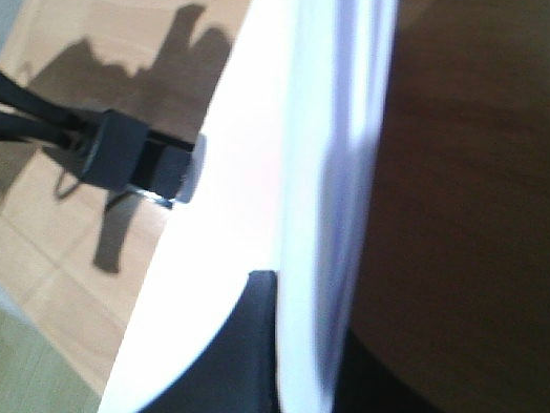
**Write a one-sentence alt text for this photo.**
A blurry close-up of a white object with a curved edge, beside a black blocky device casting shadows on a light brown surface.

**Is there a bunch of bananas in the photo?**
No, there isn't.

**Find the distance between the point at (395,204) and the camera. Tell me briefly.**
About 21.2 centimeters.

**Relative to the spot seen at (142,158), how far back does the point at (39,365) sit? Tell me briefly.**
114.0 centimeters.

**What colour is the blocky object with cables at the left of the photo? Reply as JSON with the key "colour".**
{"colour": "black"}

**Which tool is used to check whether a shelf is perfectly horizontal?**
A spirit level

